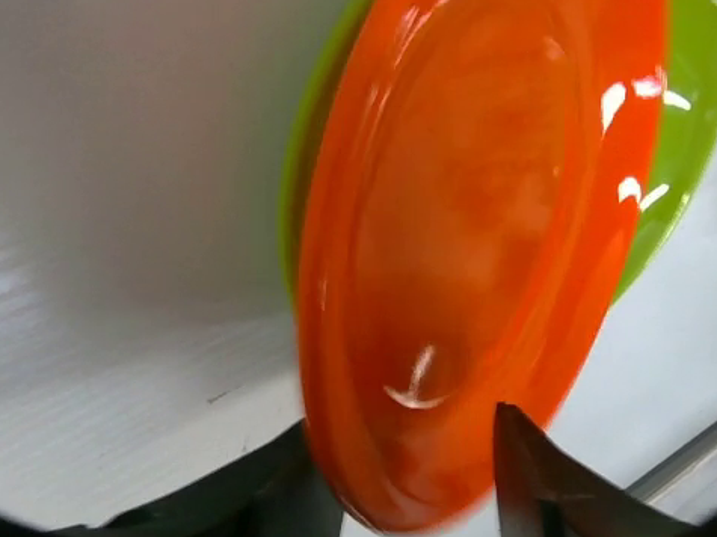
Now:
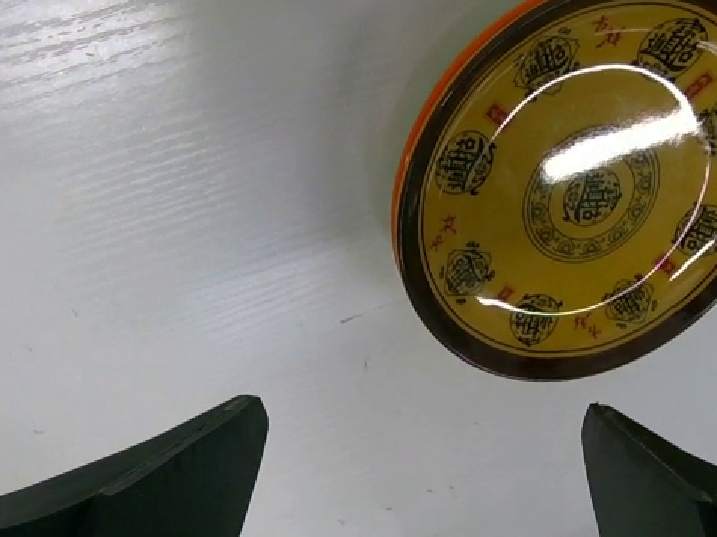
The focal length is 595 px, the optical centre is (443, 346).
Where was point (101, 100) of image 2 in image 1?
out of view
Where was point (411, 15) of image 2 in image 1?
out of view
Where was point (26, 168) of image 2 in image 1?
out of view
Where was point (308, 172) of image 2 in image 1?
[148, 190]
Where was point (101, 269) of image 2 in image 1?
out of view
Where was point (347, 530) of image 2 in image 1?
out of view
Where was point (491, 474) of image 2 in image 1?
hidden
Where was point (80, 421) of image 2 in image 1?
out of view
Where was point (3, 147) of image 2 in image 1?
out of view
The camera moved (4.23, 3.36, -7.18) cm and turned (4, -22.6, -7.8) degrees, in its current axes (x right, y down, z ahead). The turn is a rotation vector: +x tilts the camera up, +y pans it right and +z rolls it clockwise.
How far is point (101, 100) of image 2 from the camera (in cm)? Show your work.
Same point in image 1: out of view, so can't triangulate
Depth ~ 17.9 cm
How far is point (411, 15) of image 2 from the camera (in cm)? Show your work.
Same point in image 1: out of view, so can't triangulate
Depth ~ 18.5 cm
